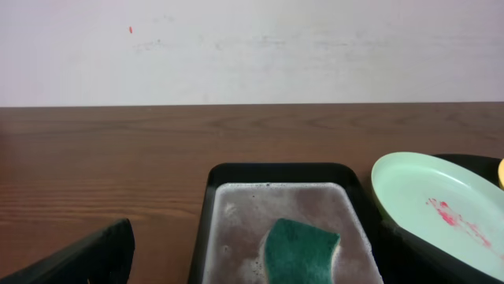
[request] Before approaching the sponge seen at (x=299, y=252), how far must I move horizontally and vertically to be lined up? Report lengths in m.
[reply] 0.044 right and 0.126 down
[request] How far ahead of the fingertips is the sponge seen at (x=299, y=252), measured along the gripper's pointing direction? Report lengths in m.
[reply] 0.100
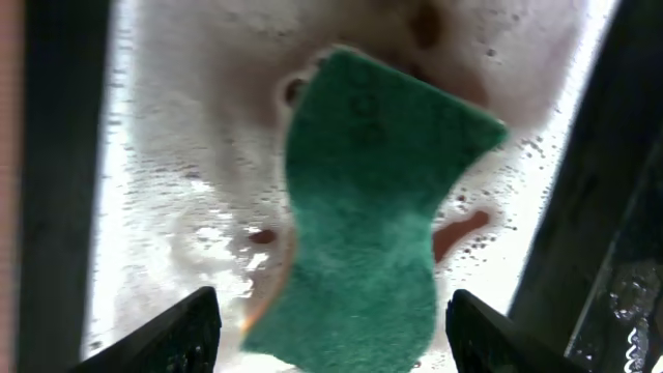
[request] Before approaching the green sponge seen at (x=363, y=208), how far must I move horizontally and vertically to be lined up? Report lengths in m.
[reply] 0.011 right and 0.015 up
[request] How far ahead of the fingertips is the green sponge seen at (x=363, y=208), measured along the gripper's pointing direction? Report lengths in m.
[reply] 0.029
